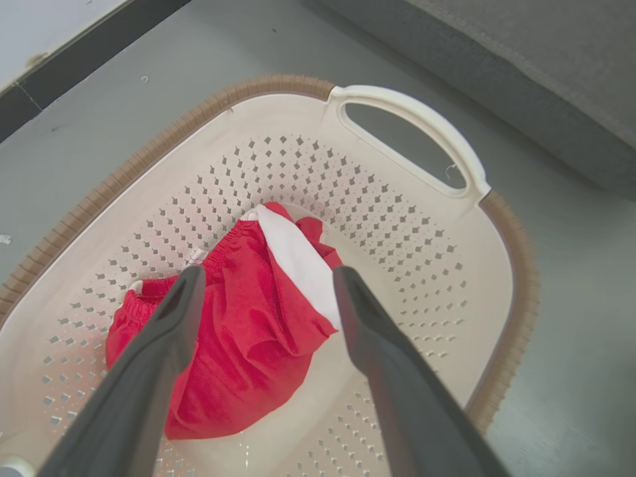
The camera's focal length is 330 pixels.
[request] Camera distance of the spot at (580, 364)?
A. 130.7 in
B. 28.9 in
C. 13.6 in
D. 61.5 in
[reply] C.
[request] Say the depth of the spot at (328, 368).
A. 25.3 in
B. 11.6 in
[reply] B.
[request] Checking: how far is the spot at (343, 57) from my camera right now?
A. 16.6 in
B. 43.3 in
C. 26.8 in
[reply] A.
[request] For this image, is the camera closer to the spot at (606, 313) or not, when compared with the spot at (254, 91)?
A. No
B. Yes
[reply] A.
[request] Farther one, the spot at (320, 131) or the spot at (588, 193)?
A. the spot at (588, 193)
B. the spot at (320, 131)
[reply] A.
